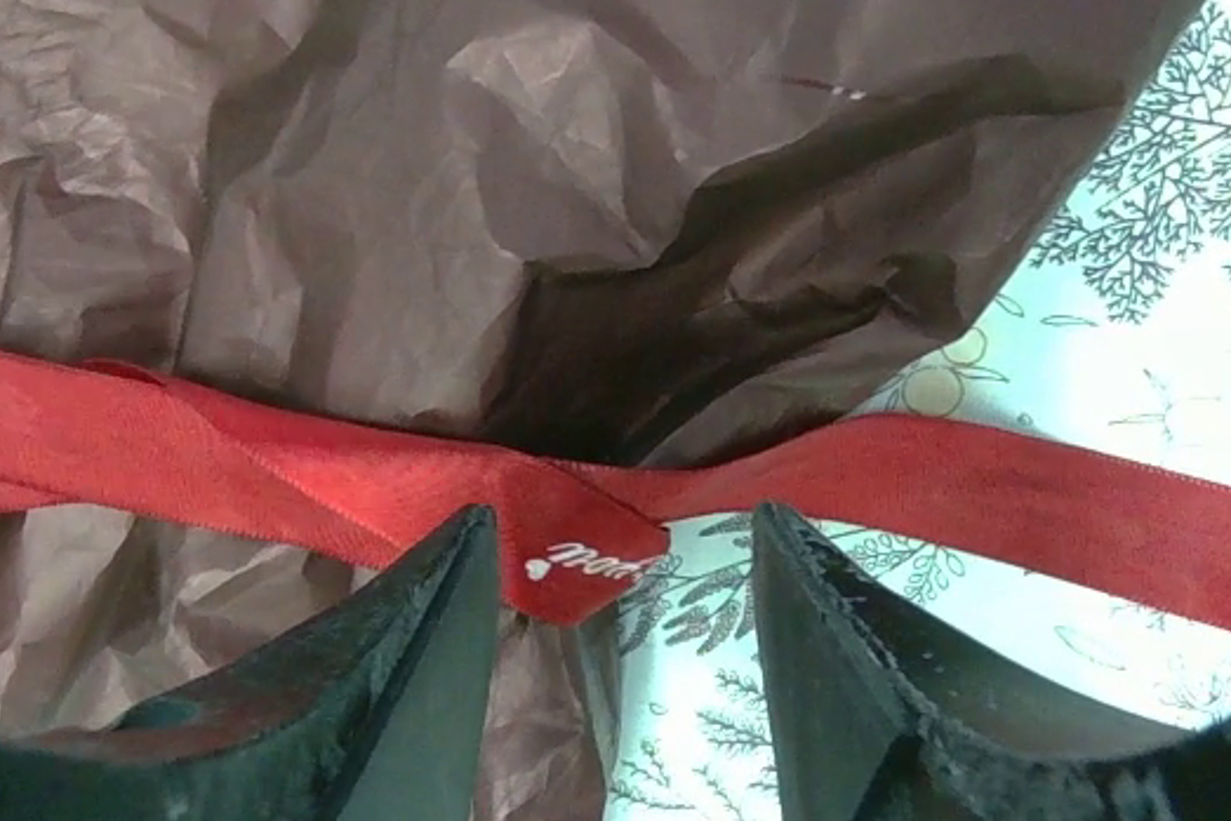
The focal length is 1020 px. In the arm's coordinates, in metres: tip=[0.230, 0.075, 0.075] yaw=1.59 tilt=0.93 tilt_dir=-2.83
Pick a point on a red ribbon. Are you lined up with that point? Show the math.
Red ribbon: pixel (109, 436)
Where the gripper would land, going straight down: (678, 510)
Error right in the picture ≈ -0.097 m
Error up in the picture ≈ 0.012 m
Picture right, in the arm's axes = (cos(yaw), sin(yaw)) = (cos(1.59), sin(1.59)) = (-0.019, 1.000)
Picture up, in the arm's axes = (-sin(yaw), cos(yaw)) = (-1.000, -0.019)
Move = error right × picture right + error up × picture up = -0.097 × (-0.019, 1.000) + 0.012 × (-1.000, -0.019) = (-0.010, -0.097) m
New position = tip + move = (0.230, 0.075) + (-0.010, -0.097) = (0.220, -0.022) m
Distance to move = √((-0.010)² + (-0.097)²) = 0.098 m
Lined up (within 0.02 m)? 0.098 ≥ 0.02, so no
